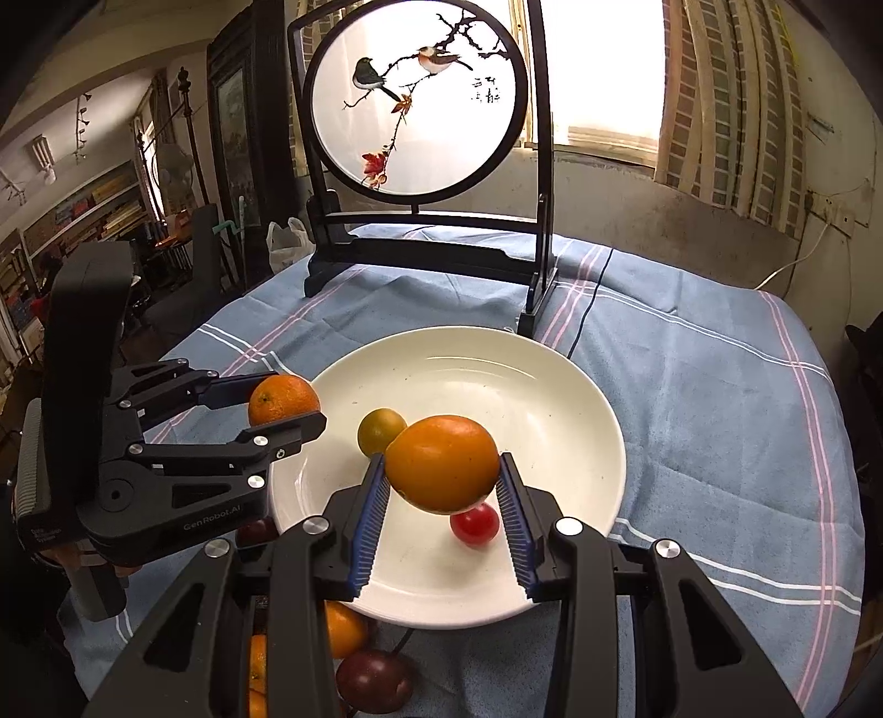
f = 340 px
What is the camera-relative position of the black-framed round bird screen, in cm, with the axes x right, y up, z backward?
(-3.5, 32.5, -30.1)
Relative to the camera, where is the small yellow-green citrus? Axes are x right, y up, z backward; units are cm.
(-4.5, -3.8, -23.3)
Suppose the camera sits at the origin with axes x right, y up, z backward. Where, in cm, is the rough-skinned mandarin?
(-9.0, -1.2, -17.4)
